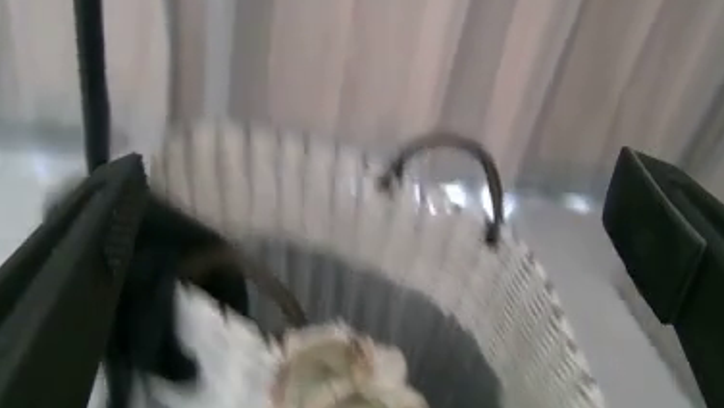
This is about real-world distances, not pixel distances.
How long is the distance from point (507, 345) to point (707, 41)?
1.045m

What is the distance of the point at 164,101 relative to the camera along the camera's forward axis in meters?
1.292

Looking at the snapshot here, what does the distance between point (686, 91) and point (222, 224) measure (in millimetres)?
1139

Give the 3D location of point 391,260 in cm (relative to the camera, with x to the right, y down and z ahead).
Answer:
(3.3, 6.6, 73.5)

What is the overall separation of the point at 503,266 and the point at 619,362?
0.668m

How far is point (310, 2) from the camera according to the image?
123.5 centimetres

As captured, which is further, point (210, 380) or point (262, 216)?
point (262, 216)

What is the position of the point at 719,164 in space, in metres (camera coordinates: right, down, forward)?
(0.659, -0.074, 1.178)

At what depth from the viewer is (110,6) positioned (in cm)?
123.6

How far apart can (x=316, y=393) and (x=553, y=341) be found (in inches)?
9.39

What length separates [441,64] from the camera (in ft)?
4.320

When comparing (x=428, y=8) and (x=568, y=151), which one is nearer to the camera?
(x=428, y=8)

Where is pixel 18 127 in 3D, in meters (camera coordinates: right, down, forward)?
(-0.765, -0.169, 1.336)

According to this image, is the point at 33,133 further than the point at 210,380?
Yes

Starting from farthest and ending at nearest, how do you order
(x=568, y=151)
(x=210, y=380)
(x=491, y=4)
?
(x=568, y=151) → (x=491, y=4) → (x=210, y=380)

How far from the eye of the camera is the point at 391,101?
1.385 meters

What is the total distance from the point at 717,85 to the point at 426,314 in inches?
40.81

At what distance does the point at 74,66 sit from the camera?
1.300m

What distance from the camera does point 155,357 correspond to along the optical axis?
18.31 inches

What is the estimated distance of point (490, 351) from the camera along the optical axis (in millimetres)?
668

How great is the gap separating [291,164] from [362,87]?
67.6 cm

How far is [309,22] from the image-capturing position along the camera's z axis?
4.129ft

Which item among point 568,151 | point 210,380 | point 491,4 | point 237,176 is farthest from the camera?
point 568,151
